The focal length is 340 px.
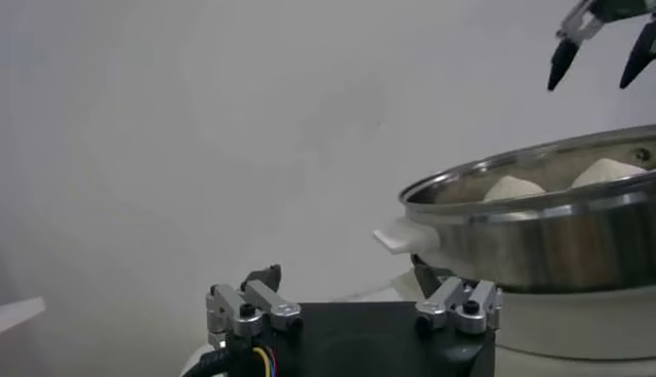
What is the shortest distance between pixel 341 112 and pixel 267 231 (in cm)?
27.0

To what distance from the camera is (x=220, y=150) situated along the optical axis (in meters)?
0.63

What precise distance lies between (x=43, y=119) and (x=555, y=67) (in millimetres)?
814

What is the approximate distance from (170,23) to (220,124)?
199 mm

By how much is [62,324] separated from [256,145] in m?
0.50

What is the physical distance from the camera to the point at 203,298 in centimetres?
65.6

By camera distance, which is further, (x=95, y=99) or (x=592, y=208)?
(x=95, y=99)

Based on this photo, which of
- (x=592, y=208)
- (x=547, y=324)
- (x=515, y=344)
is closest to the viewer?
(x=592, y=208)

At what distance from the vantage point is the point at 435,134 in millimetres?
665

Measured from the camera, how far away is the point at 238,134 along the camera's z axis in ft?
2.07

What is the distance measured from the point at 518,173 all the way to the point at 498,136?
23.5 centimetres

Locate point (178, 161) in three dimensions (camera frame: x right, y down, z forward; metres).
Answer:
(-0.284, -0.056, 0.625)

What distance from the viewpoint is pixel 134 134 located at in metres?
0.61

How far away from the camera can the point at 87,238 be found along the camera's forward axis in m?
0.62

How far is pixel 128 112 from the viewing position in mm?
608

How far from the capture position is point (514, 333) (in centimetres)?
27.0

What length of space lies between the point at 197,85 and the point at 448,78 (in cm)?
47.8

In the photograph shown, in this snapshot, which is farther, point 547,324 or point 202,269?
point 202,269

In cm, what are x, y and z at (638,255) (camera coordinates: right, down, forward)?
(19.9, 4.1, 21.6)

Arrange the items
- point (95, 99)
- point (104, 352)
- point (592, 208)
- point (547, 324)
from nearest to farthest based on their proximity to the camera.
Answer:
point (592, 208), point (547, 324), point (95, 99), point (104, 352)

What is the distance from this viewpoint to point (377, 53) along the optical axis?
64.1cm

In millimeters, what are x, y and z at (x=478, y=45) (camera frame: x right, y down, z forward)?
(288, -286, 655)

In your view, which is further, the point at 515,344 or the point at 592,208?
the point at 515,344
